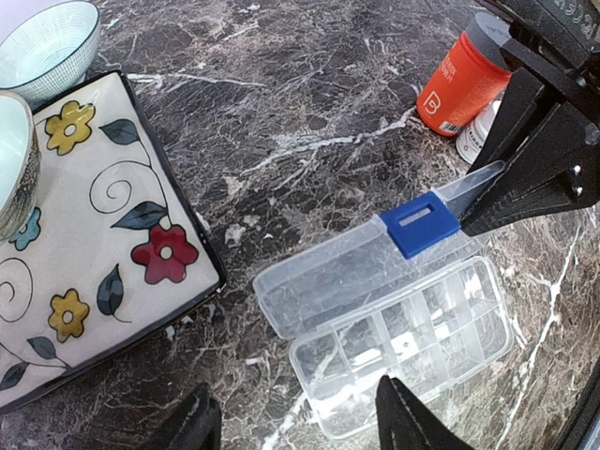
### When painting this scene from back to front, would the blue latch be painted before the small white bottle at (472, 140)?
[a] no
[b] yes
a

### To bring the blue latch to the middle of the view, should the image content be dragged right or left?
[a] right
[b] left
b

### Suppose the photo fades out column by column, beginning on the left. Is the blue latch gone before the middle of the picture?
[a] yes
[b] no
b

